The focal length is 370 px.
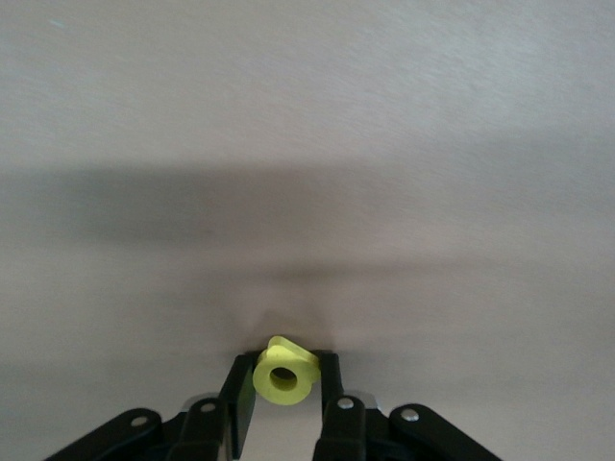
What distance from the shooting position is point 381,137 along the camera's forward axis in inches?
5.30

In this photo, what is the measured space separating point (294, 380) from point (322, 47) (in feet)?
0.42

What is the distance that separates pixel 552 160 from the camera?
0.452 ft

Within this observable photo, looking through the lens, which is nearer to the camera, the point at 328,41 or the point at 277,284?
the point at 328,41

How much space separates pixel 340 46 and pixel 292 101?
2.4cm

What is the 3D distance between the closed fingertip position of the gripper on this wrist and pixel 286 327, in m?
0.03

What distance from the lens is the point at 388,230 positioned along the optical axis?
144 millimetres

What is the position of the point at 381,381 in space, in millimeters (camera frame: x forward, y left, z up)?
(162, -31, -64)

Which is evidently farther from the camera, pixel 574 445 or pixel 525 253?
pixel 574 445

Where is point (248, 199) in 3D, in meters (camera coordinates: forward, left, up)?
(0.140, 0.023, 0.013)

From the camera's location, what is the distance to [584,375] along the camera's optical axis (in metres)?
0.16

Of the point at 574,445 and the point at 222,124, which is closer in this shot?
the point at 222,124

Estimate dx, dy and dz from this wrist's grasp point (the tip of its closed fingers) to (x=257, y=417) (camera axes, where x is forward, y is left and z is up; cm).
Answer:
(0.1, 1.4, -2.0)

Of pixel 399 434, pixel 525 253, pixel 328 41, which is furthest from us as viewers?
pixel 525 253

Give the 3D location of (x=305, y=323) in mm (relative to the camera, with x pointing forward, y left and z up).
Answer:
(154, 2, -37)

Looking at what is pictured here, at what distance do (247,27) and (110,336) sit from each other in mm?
132

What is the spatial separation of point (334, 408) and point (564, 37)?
0.15 metres

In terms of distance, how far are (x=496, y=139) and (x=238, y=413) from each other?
135mm

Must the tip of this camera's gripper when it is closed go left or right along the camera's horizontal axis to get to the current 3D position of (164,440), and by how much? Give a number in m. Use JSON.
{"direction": "left", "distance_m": 0.033}

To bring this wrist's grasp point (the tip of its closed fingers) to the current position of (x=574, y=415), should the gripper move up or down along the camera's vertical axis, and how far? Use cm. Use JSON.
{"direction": "down", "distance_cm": 2.0}

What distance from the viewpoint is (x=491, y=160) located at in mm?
137

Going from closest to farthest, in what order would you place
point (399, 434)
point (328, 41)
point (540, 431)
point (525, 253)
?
point (399, 434) < point (328, 41) < point (525, 253) < point (540, 431)

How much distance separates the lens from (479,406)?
167mm

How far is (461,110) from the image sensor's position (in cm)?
13.3

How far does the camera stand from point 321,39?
0.412 feet

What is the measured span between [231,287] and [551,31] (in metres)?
0.15

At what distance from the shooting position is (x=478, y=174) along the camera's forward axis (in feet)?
0.46
